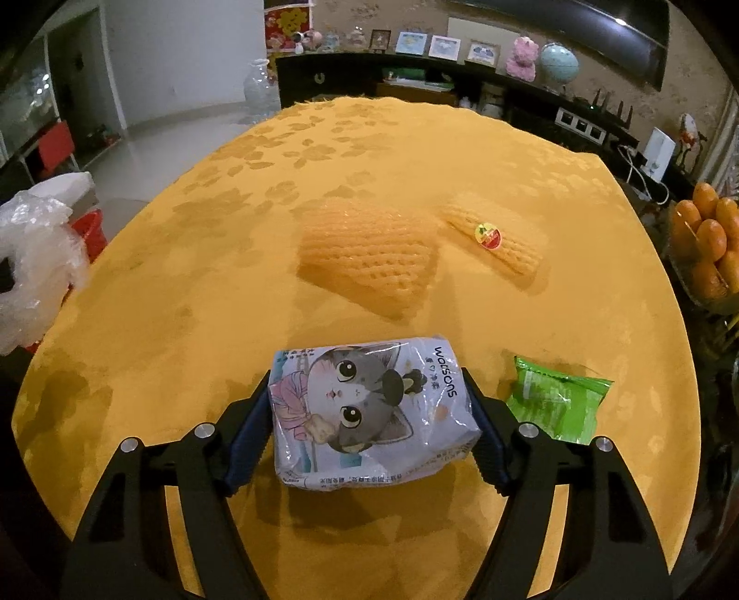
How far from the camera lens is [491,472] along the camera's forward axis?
0.228 ft

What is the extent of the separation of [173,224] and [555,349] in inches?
11.83

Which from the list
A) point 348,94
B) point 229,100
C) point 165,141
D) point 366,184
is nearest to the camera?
point 366,184

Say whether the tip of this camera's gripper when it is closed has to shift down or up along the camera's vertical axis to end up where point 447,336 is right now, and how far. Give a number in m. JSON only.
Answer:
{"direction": "up", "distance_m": 0.019}

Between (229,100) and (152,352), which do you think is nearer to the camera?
(152,352)

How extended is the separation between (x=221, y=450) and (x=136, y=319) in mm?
137

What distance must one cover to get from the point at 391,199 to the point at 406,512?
0.208m

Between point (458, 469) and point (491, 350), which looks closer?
point (458, 469)

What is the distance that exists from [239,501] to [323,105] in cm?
51.5

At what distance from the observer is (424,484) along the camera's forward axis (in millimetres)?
101

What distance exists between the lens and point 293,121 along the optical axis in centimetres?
33.9

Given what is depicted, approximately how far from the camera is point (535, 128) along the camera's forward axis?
828 millimetres

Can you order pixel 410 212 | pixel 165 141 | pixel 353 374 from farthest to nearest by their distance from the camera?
pixel 165 141
pixel 410 212
pixel 353 374

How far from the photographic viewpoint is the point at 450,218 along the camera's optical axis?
7.51 inches

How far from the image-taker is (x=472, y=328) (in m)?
0.148

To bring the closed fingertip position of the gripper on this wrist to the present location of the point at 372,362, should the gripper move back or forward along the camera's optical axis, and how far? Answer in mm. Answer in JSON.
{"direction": "back", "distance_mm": 26}

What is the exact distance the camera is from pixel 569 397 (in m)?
0.102

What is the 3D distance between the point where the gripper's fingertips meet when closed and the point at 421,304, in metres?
0.053

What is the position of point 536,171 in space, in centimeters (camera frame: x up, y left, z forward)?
(16.3, -20.9, 28.0)

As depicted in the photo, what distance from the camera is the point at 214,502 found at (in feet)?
0.154

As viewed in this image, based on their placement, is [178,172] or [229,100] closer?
[178,172]

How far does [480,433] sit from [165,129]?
291.8 centimetres

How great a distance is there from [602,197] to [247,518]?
47.1 centimetres

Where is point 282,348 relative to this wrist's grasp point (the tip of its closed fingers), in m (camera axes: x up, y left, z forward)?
(0.014, 0.044, 0.008)

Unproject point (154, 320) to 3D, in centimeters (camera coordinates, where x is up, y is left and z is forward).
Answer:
(-1.0, 13.4, 14.3)

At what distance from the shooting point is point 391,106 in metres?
0.387

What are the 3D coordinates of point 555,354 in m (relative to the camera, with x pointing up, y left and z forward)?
(-0.029, -0.109, 0.137)
